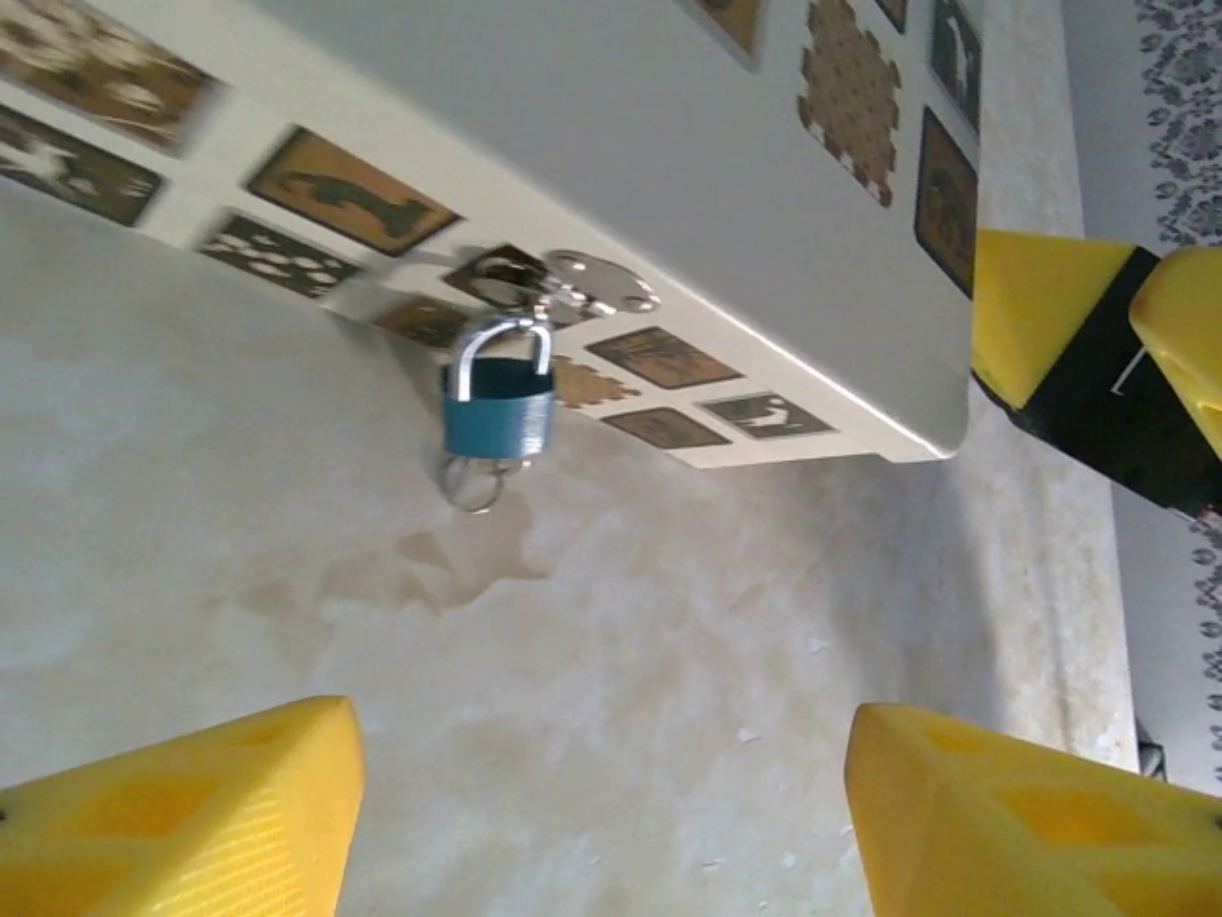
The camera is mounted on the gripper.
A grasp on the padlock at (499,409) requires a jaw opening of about 2.4 centimetres.
